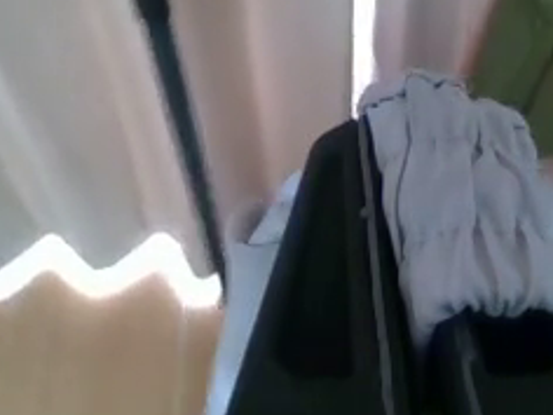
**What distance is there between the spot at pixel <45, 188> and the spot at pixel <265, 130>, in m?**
0.313 m

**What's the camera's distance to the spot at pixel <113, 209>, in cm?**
117.1 cm

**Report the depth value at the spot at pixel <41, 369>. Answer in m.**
1.234 m

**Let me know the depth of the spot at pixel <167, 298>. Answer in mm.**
1273 mm

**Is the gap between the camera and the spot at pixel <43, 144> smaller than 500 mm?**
No

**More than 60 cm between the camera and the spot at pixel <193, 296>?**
Yes

